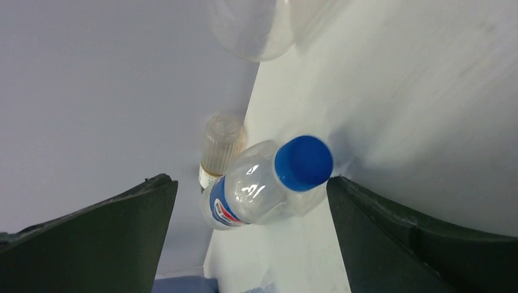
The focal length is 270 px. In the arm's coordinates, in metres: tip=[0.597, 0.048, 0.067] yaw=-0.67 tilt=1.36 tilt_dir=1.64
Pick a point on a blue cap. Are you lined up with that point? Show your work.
Blue cap: at (303, 157)
Going straight down, the gripper lands at: (274, 177)
Error right in the image: about 0.013 m
Error up in the image: about 0.013 m
Image right, in the arm's axes = (cos(yaw), sin(yaw)) = (cos(-0.67), sin(-0.67)) = (0.784, -0.621)
Image up, in the arm's axes = (-sin(yaw), cos(yaw)) = (0.621, 0.784)
Move = error right * image right + error up * image up = 0.013 * (0.784, -0.621) + 0.013 * (0.621, 0.784) = (0.018, 0.002) m
Goal = tip + move = (0.597, 0.048) + (0.018, 0.002) = (0.615, 0.050) m
Distance to move = sqrt(0.018^2 + 0.002^2) = 0.018 m
Lined up (within 0.02 m)? 0.018 < 0.02, so yes
